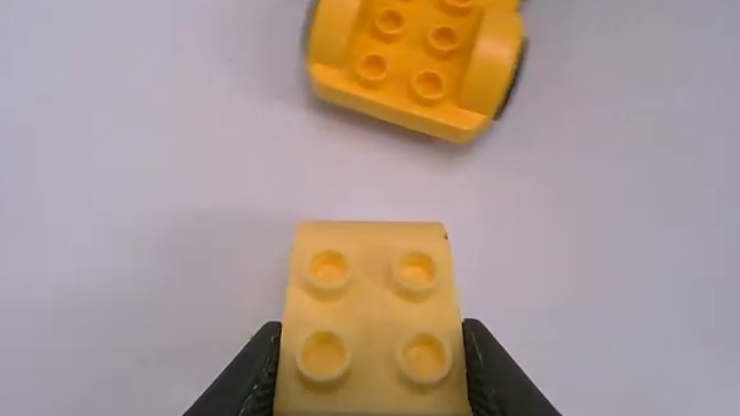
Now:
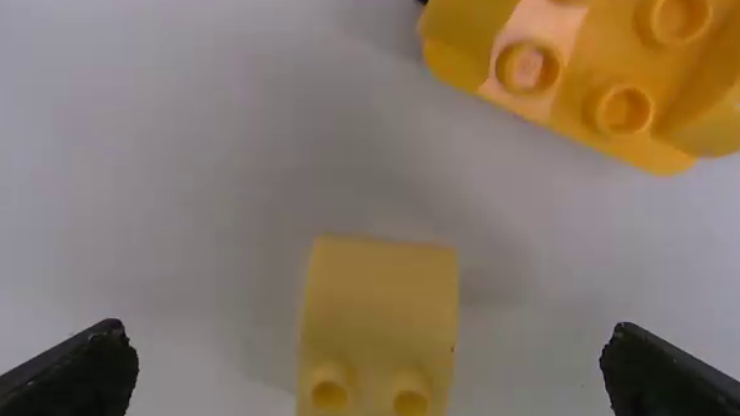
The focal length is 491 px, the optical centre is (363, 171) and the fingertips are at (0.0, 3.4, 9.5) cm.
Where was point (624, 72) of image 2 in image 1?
[424, 66]
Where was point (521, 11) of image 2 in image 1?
[362, 44]
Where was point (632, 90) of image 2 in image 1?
[430, 73]
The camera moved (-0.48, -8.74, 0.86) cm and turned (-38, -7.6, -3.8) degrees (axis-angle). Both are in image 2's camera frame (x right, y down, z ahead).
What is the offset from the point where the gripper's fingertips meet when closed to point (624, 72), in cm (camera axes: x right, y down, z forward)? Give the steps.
Match in image 1: (424, 66)
Lens distortion: small
Corrected for the turn = (424, 66) rotated by (38, 7.6, 3.8) degrees = (572, -420)
Shift in y = -420 − 72 = -492 px
Pixels from centre = -420 − 171 = -591 px
Depth = (focal length × move down − pixels from centre × move ahead) / shift = (491 × (-8.74) − (-591) × 0.86) / (-492) = (-4291.34 − (-508.26)) / (-492) = -3783.08 / (-492) = 7.7 cm
Right of the camera = (x − centre x) × depth / focal length = (624 − 363) × 7.7 / 491 = 4.1 cm
Down from the camera = (y − centre y) × depth / focal length = (72 − 171) × 7.7 / 491 = -1.6 cm
Offset = (right, down, depth) − fingertips = (4.1, -1.6, 7.7) − (0.0, 3.4, 9.5) = (4.1, -5.0, -1.8) cm
Between the fingers? no
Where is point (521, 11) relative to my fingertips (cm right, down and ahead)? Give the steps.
Match in image 1: (362, 44)
Lens distortion: small
Corrected for the turn = (362, 44) rotated by (38, 7.6, 3.8) degrees = (479, -472)
Shift in y = -472 − 11 = -483 px
Pixels from centre = -472 − 171 = -643 px
Depth = (focal length × move down − pixels from centre × move ahead) / shift = (491 × (-8.74) − (-643) × 0.86) / (-483) = (-4291.34 − (-552.98)) / (-483) = -3738.36 / (-483) = 7.7 cm
Right of the camera = (x − centre x) × depth / focal length = (521 − 363) × 7.7 / 491 = 2.5 cm
Down from the camera = (y − centre y) × depth / focal length = (11 − 171) × 7.7 / 491 = -2.5 cm
Offset = (right, down, depth) − fingertips = (2.5, -2.5, 7.7) − (0.0, 3.4, 9.5) = (2.5, -5.9, -1.8) cm
Between the fingers? no
